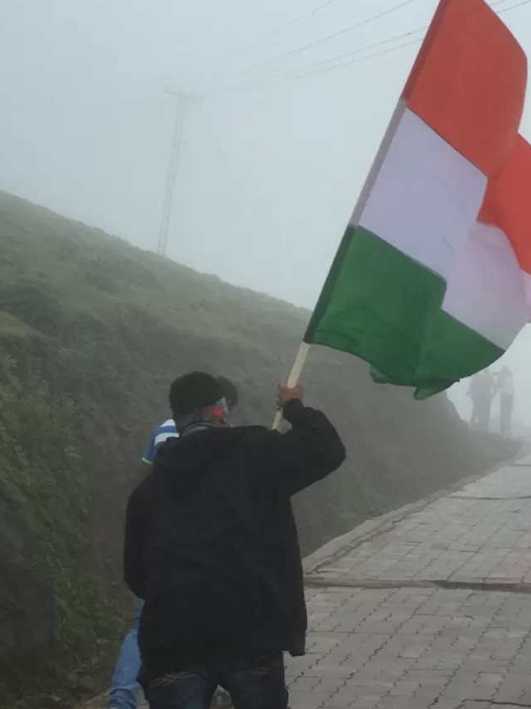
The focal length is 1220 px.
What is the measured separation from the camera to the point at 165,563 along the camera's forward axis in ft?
13.6

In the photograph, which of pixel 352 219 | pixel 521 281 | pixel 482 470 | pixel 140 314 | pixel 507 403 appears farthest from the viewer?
pixel 507 403

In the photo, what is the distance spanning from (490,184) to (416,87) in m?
0.89

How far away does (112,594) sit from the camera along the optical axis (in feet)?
26.3

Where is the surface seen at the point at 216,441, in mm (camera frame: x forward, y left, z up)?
(4192, 164, -299)

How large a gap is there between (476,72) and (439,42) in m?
0.32

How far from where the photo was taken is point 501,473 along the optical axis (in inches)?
766

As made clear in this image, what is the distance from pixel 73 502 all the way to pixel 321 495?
552 cm

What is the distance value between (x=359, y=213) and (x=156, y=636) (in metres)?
1.92

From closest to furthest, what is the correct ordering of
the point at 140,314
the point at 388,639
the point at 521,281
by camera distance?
1. the point at 521,281
2. the point at 388,639
3. the point at 140,314

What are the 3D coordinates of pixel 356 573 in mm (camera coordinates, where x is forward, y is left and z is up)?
(10309, -779, -1871)

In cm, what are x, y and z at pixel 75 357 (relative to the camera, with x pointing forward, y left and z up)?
(994, 152, -3)

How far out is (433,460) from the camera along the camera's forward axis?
18288mm

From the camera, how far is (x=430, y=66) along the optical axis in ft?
16.8

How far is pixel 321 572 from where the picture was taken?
10374 mm

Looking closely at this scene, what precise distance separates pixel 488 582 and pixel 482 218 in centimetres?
467

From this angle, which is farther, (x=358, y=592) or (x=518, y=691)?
(x=358, y=592)

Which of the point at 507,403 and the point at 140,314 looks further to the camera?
the point at 507,403

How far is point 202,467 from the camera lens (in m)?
4.21

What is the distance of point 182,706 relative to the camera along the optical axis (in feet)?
13.5

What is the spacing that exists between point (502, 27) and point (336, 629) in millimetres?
4401

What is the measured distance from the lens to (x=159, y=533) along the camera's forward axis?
422 cm

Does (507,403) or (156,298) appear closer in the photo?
(156,298)
